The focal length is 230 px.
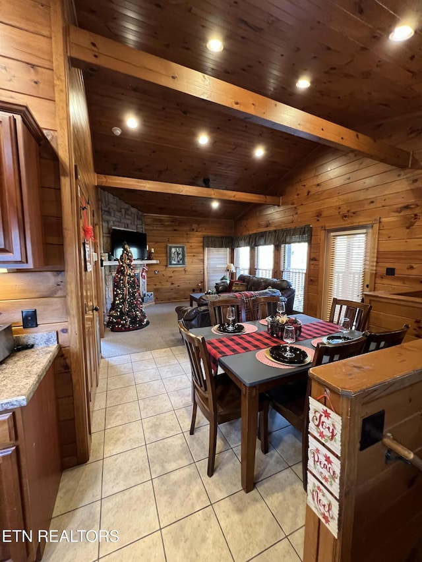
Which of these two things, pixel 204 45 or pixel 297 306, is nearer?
pixel 204 45

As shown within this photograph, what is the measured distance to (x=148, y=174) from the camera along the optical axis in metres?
5.18

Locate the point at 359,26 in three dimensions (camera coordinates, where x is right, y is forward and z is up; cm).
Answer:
(129, 196, 221)

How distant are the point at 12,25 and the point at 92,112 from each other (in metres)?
2.74

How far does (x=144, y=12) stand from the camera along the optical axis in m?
2.07

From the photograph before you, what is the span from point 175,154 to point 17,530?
17.2ft

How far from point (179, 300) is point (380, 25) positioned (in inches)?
268

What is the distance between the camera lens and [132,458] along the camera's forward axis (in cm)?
169

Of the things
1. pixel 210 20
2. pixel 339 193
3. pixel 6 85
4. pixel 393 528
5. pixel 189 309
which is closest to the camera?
pixel 393 528

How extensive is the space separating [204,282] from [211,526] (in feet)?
22.2

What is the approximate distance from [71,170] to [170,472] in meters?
2.15

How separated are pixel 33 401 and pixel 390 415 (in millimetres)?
1537

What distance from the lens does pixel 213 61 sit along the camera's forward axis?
2615 millimetres

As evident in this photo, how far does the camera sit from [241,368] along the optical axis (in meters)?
1.47

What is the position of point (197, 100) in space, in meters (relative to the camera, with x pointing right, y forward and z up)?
(-0.11, 1.91, 1.53)

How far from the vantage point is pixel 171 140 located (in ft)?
14.1

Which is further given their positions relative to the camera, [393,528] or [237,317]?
[237,317]

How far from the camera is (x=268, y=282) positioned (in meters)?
5.46

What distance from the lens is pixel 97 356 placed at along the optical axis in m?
2.81

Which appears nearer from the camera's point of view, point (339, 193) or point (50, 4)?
point (50, 4)

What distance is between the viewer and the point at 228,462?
5.47 ft

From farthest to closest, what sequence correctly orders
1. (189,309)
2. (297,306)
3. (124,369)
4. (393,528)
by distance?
(297,306)
(189,309)
(124,369)
(393,528)

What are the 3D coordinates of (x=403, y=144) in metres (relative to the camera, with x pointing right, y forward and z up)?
(2.75, 3.23, 1.95)
